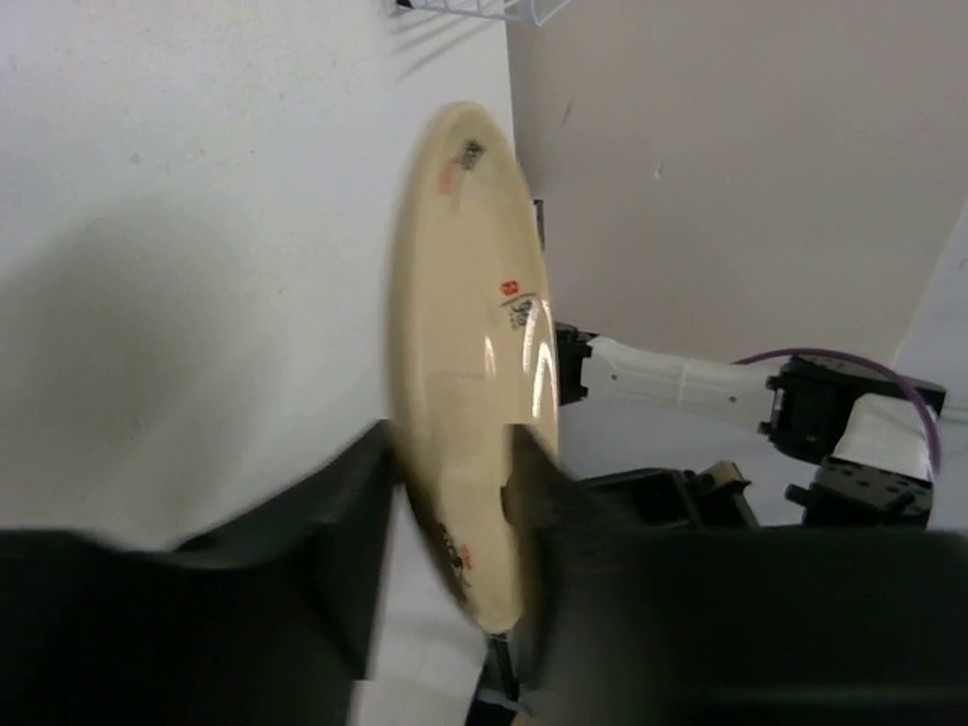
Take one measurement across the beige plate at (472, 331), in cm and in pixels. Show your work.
Actual size ≈ 14.3 cm
Opposite edges: (463, 103), (481, 626)
Size in pixels = sqrt((481 - 463)^2 + (626 - 103)^2) = 523 px
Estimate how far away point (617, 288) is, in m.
0.962
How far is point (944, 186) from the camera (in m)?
0.712
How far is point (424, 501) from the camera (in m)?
0.143
